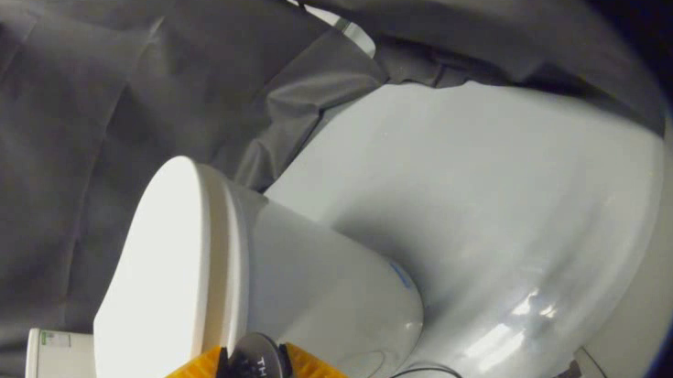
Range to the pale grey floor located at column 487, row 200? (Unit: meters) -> 0.464 m
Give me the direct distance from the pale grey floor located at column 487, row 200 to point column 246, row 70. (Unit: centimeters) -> 74.1 cm
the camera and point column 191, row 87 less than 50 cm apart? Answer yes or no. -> no
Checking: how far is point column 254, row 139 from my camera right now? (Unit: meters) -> 1.000 m
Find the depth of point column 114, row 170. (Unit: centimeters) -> 73.1 cm
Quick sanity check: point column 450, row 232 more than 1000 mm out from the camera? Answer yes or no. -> no
